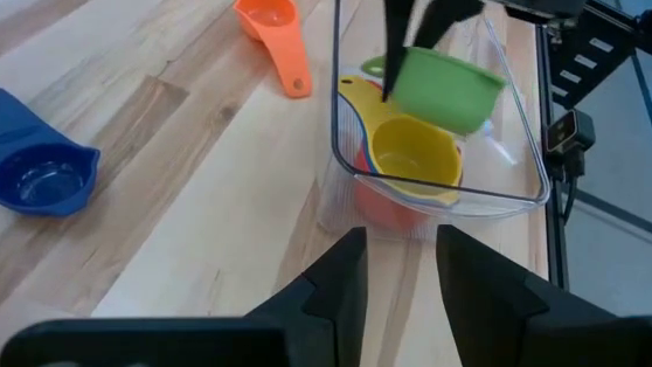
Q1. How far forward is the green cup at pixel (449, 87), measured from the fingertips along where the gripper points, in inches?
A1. ~5.8 inches

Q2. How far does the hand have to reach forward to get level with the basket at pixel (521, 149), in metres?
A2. ~0.332 metres

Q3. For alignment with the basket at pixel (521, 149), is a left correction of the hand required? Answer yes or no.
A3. no

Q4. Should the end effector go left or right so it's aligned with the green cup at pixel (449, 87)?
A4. right

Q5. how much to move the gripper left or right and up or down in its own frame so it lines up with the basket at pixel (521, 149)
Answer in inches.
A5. right by 6.7 inches, down by 2.5 inches

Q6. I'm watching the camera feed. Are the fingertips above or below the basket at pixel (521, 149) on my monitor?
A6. below

